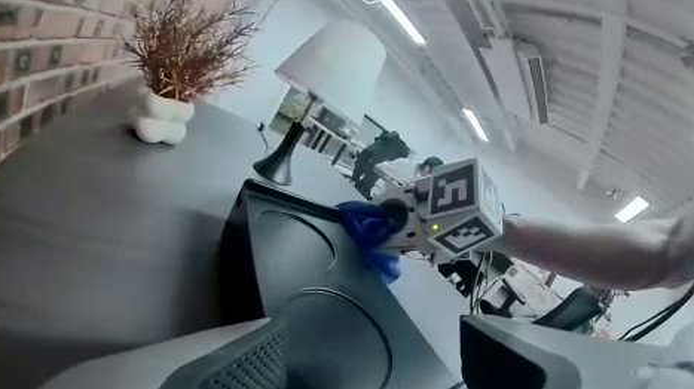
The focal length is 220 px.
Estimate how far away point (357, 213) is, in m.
0.312
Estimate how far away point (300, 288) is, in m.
0.149
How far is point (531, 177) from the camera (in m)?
3.886
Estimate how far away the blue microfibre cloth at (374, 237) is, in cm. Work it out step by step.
Physical size ≈ 13.1 cm
Endpoints: (352, 201), (399, 277)
Apparent size = √((399 − 352)² + (277 − 201)²) = 89 px
Distance = focal length × physical size ÷ apparent size = 220 × 13.1 ÷ 89 = 32.4 cm
